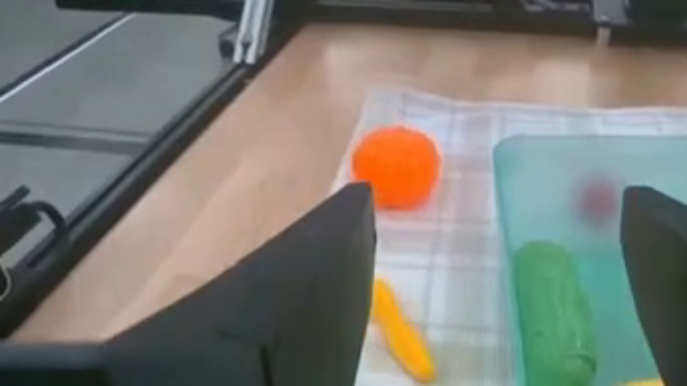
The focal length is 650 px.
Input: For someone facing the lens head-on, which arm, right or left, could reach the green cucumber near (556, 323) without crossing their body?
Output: left
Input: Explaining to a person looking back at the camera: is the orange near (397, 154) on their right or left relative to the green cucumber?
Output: right
